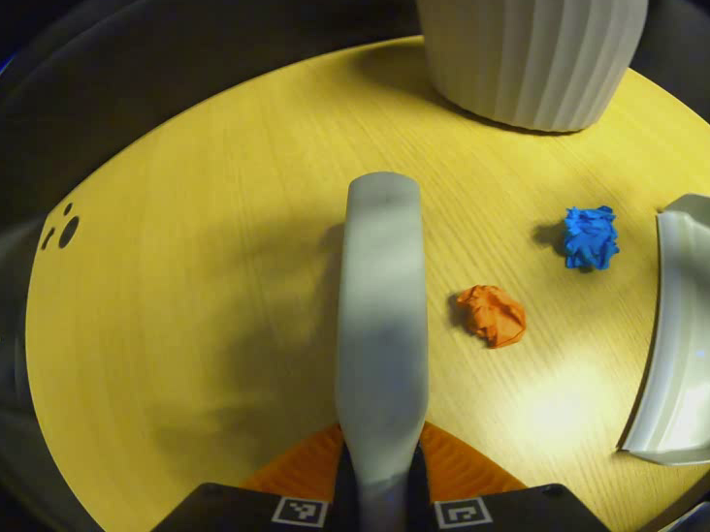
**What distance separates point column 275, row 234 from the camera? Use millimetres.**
207

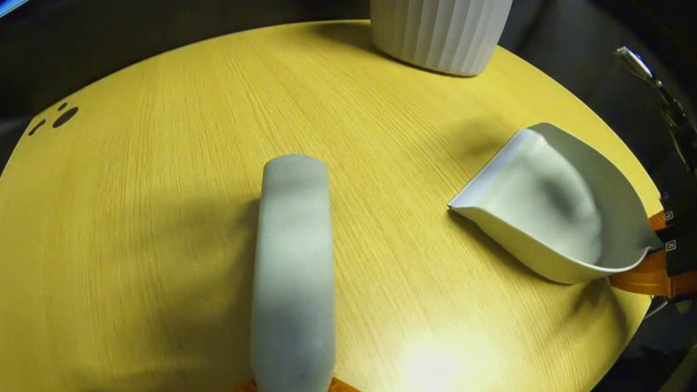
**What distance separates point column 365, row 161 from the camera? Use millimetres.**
223

